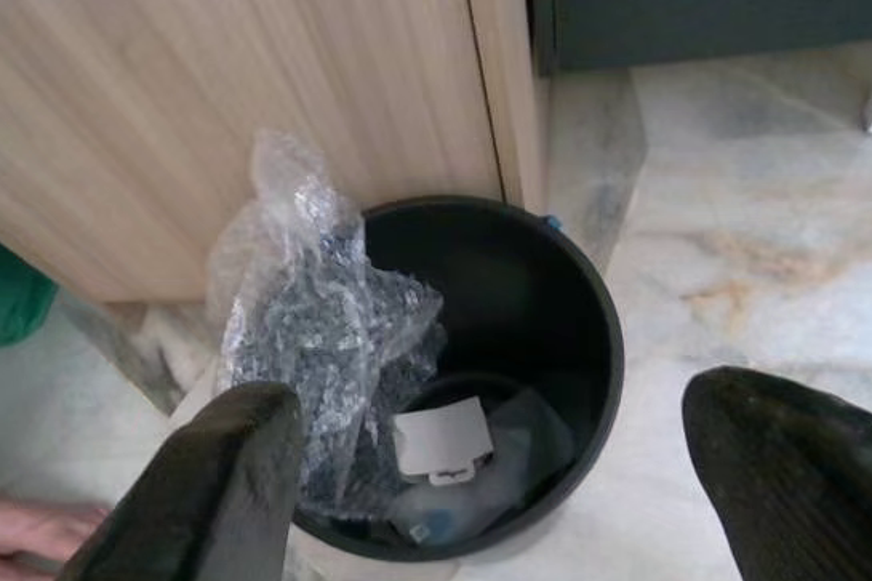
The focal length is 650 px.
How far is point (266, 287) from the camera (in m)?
0.483
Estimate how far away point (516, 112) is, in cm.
49.6
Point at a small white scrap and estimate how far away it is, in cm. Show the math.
Position in the image: (442, 437)
Edge pixels: (435, 408), (452, 483)
Size in pixels = √((452 - 435)² + (483 - 408)²) = 77 px
Actual size ≈ 7.6 cm
Distance = focal length × actual size / size in pixels = 650 × 7.6 / 77 = 64.2 cm
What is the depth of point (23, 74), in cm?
49.2
